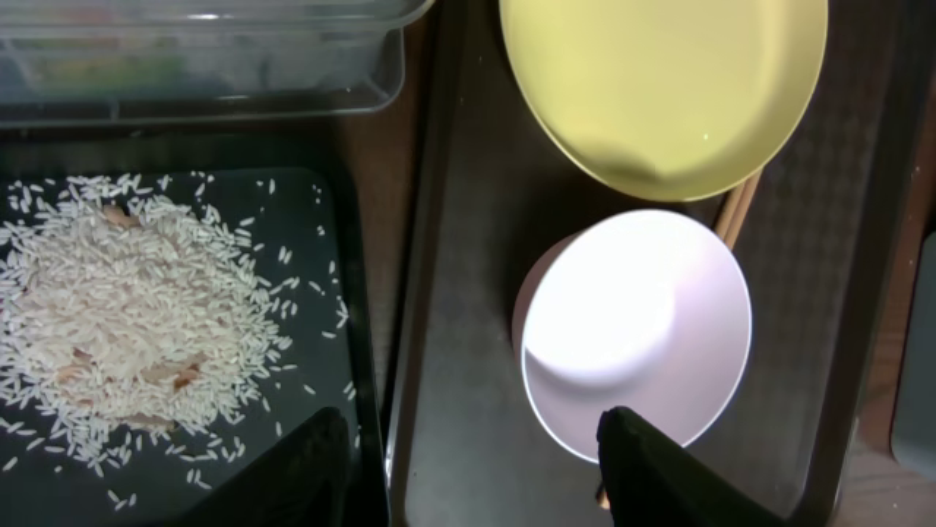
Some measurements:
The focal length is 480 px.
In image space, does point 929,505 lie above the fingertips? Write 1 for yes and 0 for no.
0.
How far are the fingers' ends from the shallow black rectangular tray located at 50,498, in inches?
8.7 inches.
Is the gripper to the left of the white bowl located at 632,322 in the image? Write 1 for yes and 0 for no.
1
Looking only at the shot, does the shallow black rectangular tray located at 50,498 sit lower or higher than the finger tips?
Lower.
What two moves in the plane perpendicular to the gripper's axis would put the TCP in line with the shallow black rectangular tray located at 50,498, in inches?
Left 7.2 inches, then down 4.3 inches.
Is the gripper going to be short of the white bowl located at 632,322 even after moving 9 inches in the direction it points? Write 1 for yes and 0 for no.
0
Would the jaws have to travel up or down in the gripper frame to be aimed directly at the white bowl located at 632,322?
Down.
